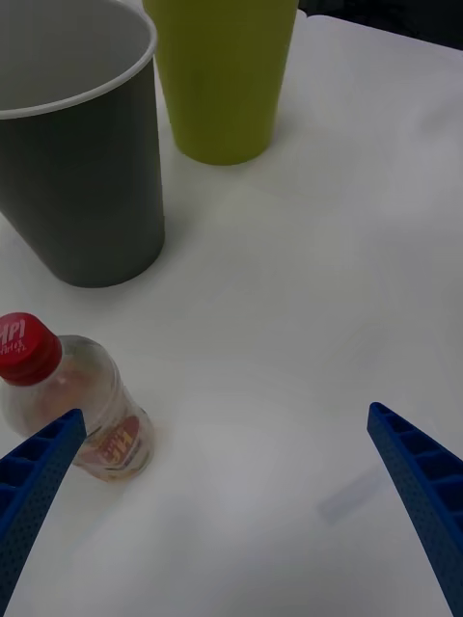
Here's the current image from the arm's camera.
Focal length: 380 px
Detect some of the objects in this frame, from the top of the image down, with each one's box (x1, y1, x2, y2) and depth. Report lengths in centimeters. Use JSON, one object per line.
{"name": "dark gray cup", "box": [0, 0, 164, 286], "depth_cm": 30.8}
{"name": "yellow-green cup", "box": [144, 0, 298, 165], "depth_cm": 43.7}
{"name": "plastic bottle with red cap", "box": [0, 313, 153, 481], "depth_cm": 19.1}

